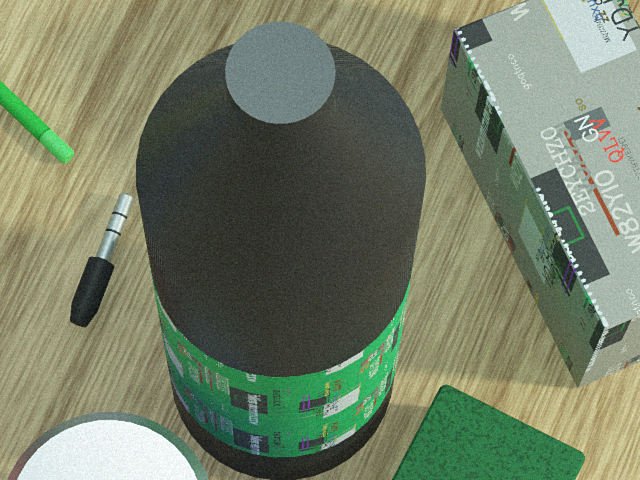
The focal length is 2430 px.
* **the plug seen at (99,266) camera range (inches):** 37.6
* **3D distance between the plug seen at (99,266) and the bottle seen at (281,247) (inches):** 10.4
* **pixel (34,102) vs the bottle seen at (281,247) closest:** bottle seen at (281,247)
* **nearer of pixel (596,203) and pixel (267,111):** pixel (267,111)
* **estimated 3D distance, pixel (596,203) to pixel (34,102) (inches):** 9.6
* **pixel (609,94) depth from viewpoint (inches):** 35.6
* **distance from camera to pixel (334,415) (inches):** 33.8
